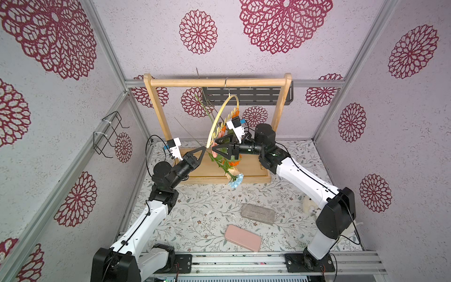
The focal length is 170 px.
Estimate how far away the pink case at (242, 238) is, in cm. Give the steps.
Real span ≈ 17.8 cm
Endpoints: (224, 231), (261, 245)
Apparent span = √((261 - 224)² + (245 - 231)²) = 40 px
Depth = focal length · real span / apparent span = 170 · 17.8 / 40 = 75.7 cm
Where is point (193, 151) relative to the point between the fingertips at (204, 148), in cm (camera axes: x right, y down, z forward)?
-3.9, 1.6, -2.9
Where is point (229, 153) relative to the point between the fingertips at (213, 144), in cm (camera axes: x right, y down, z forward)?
6.2, 3.5, -4.5
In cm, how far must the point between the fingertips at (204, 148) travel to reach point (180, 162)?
11.6
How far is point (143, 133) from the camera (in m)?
1.197
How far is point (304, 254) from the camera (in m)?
0.689
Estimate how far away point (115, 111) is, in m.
0.852
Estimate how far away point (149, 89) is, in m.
0.652
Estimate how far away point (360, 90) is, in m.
0.873
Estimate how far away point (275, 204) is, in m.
0.935
